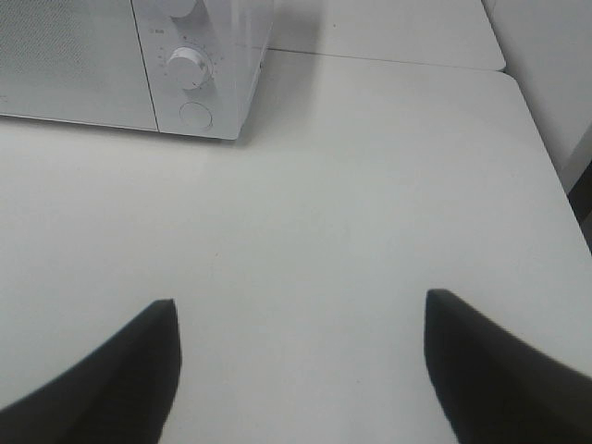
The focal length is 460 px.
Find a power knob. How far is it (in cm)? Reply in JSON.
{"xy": [188, 65], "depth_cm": 44.8}
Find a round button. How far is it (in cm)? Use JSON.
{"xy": [196, 116], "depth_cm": 51.4}
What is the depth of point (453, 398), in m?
0.10
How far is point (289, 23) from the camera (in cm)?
77.8
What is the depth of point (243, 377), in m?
0.36
